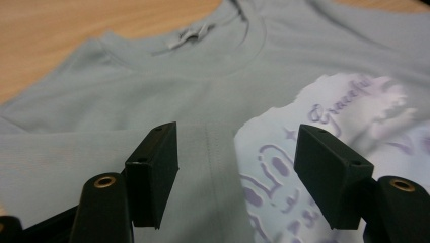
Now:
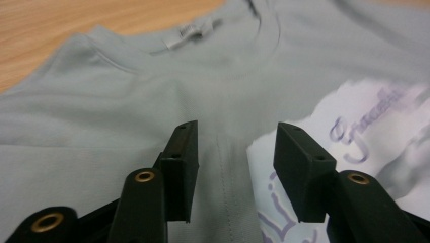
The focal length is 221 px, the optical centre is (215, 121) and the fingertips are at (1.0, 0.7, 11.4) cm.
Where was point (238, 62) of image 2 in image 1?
[229, 60]
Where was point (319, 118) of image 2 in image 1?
[300, 105]
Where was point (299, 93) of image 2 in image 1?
[282, 85]
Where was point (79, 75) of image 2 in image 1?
[93, 72]
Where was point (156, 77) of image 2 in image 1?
[158, 74]
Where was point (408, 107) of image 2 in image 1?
[374, 94]
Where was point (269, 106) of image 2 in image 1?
[256, 97]
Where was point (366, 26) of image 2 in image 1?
[341, 28]
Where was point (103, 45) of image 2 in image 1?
[113, 47]
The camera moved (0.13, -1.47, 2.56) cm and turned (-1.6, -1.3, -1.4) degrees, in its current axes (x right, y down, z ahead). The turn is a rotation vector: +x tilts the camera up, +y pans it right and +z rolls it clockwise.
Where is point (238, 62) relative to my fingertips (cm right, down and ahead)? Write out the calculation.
In image 1: (229, 60)
Lens distortion: small
Without the rotation = (229, 60) rotated by (1.6, 1.3, 1.4) degrees = (236, 54)
Shift in y = 54 - 62 = -8 px, too small to triangulate
Depth: about 17.2 cm
Right of the camera: about 1.9 cm
Down from the camera: about -4.7 cm
Offset = (right, down, depth) - fingertips = (1.9, -4.7, 17.2) - (1.0, 0.7, 11.4) = (0.9, -5.4, 5.8) cm
Between the fingers? no
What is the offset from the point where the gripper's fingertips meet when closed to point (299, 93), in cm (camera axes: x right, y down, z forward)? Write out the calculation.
In image 1: (282, 85)
Lens distortion: small
Without the rotation = (282, 85) rotated by (1.6, 1.3, 1.4) degrees = (289, 80)
Shift in y = 80 - 93 = -13 px
Pixels from centre = 80 - 121 = -41 px
Depth = (focal length * move down - pixels from centre * move ahead) / shift = (221 * (-1.47) - (-41) * 2.56) / (-13) = (-324.87 - (-104.96)) / (-13) = -219.91 / (-13) = 16.9 cm
Right of the camera = (x - centre x) * depth / focal length = (299 - 215) * 16.9 / 221 = 6.4 cm
Down from the camera = (y - centre y) * depth / focal length = (93 - 121) * 16.9 / 221 = -2.1 cm
Offset = (right, down, depth) - fingertips = (6.4, -2.1, 16.9) - (1.0, 0.7, 11.4) = (5.4, -2.8, 5.5) cm
Between the fingers? no
